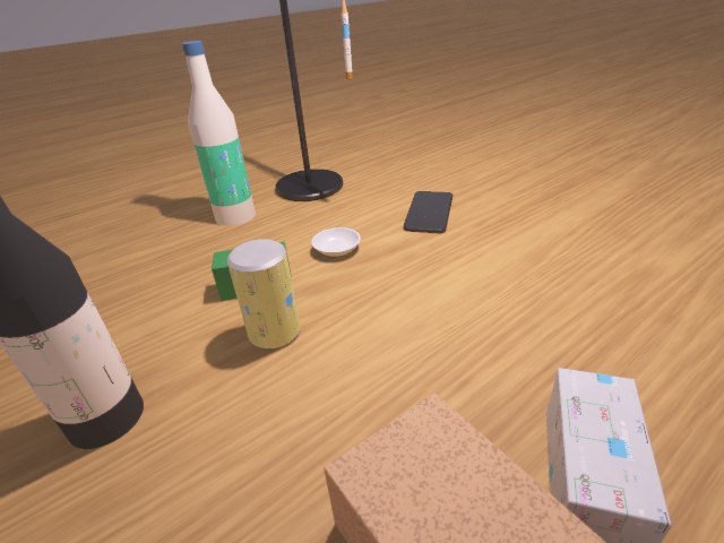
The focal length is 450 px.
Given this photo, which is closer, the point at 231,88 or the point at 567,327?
the point at 567,327

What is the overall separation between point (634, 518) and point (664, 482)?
4.53 inches

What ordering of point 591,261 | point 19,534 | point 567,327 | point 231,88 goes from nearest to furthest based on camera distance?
point 19,534 → point 567,327 → point 591,261 → point 231,88

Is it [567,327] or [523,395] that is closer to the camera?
[523,395]

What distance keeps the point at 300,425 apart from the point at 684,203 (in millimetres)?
761

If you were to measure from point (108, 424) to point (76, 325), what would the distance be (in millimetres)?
117

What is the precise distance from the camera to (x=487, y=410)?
0.457 m

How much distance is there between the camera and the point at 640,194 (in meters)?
0.826

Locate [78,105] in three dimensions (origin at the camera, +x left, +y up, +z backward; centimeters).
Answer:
(112.2, 65.6, -178.0)

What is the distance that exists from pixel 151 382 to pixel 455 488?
37.4cm

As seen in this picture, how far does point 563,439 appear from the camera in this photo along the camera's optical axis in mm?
349

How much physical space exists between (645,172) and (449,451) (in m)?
0.830

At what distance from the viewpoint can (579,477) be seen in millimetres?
322

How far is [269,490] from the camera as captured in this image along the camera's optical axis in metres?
0.401

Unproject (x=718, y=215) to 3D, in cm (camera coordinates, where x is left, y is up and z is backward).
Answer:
(-59.0, 9.3, -74.4)

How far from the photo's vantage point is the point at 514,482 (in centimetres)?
30.8

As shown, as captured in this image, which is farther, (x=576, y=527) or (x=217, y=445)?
(x=217, y=445)

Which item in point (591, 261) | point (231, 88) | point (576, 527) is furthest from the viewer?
point (231, 88)

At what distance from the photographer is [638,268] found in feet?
2.091

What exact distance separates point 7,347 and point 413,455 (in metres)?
0.345

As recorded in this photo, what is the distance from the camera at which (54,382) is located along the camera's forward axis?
0.398 meters

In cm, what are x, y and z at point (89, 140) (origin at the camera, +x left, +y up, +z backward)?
(82.3, 39.5, -136.0)

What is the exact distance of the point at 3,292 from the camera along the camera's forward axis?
0.346 metres
